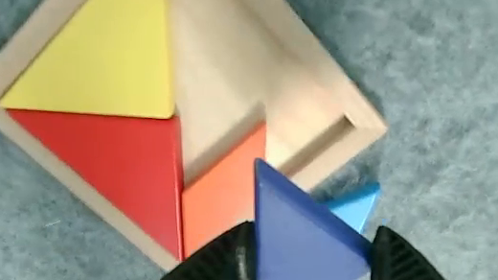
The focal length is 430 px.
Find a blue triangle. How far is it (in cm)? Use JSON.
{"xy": [311, 253], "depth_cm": 11.4}
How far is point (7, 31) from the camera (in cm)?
16.9
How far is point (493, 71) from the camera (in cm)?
17.2
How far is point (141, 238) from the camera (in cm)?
19.4
